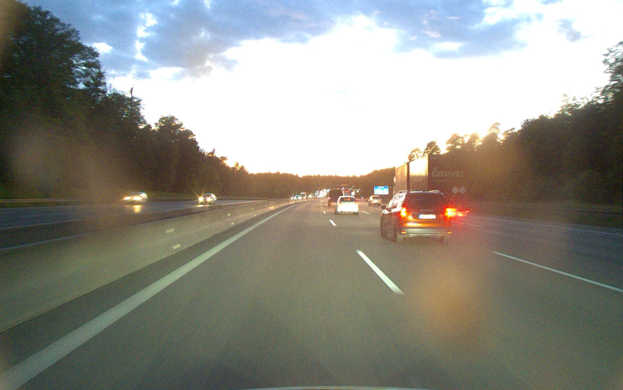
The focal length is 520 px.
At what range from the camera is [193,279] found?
30.8 ft

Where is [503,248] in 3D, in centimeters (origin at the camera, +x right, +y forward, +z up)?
(542, 1525, -158)

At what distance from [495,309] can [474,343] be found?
183 centimetres

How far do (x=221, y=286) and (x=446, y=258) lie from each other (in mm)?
6419

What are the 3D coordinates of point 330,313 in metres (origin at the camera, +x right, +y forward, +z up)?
(0.18, 6.86, -1.51)

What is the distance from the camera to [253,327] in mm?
6070

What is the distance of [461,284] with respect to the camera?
9186mm

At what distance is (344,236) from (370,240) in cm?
191

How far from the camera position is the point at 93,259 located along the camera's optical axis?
852 cm

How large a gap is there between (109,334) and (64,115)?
69.2 metres

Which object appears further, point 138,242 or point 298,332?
point 138,242

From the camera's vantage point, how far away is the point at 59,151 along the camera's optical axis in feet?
205

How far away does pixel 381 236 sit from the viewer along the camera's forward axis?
19584 millimetres

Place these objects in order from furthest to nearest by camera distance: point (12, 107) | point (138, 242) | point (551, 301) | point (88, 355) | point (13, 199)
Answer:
point (12, 107), point (13, 199), point (138, 242), point (551, 301), point (88, 355)

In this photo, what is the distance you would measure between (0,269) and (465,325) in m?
5.41

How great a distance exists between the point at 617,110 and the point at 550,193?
35.6 feet

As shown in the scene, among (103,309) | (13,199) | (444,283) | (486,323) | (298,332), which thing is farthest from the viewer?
(13,199)

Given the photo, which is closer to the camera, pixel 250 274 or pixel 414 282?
pixel 414 282

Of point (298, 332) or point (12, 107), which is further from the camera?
point (12, 107)

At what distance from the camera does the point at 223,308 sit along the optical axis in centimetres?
708

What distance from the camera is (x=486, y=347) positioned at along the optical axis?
17.5 ft

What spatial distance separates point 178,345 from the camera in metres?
5.45

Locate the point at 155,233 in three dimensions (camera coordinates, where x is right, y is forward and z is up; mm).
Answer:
(-3752, 12217, -928)
